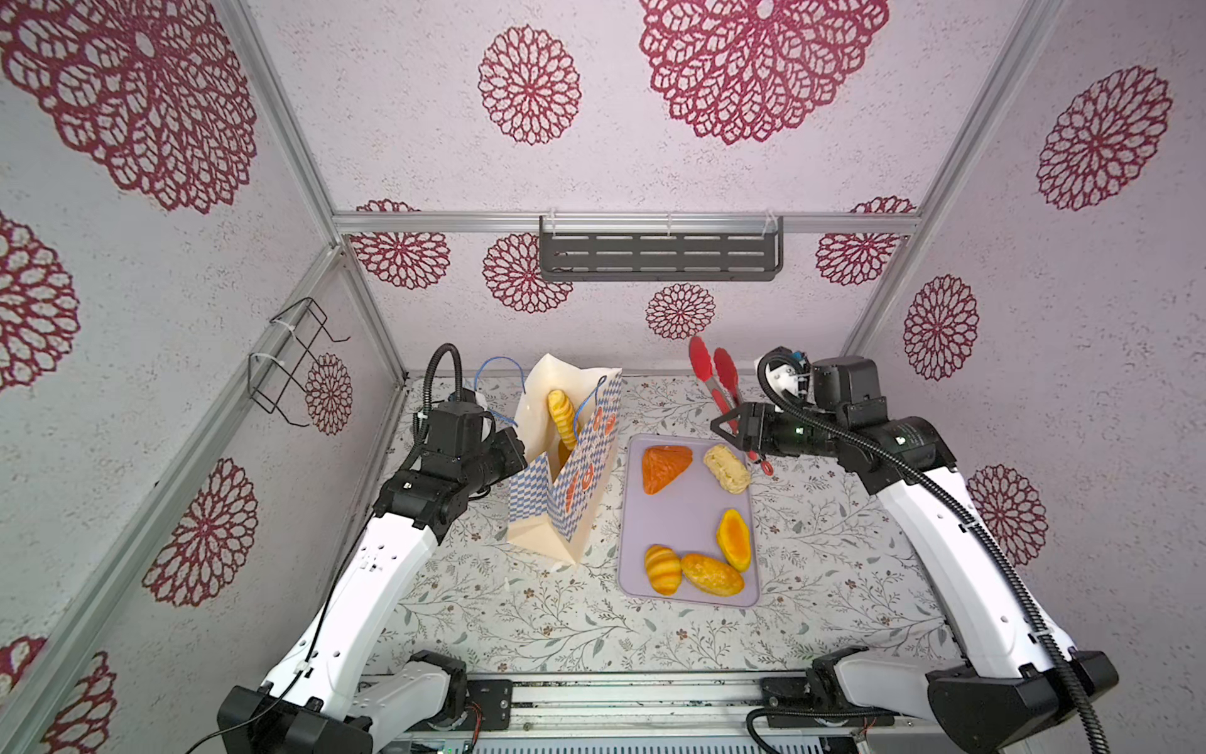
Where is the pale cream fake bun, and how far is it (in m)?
(734, 478), 0.982 m
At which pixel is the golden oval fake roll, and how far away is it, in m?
(710, 575), 0.843 m
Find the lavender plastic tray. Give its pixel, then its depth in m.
(695, 496), 1.001 m
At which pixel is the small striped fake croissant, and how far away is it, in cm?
(663, 567), 87.2 cm
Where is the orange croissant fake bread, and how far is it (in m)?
(660, 470), 0.998 m
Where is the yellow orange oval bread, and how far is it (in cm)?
(733, 532), 91.2 cm
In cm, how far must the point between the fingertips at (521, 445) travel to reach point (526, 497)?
9.1
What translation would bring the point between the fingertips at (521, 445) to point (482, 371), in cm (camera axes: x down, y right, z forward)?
-12.2, -6.2, -1.6
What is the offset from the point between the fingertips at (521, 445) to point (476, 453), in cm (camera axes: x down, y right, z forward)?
0.0, -2.6, -18.5
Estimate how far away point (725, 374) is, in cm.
78.4
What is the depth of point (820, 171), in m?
0.893
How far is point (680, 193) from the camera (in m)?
0.926
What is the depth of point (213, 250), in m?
0.678
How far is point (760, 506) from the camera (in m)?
0.991
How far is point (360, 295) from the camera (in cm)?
105.2
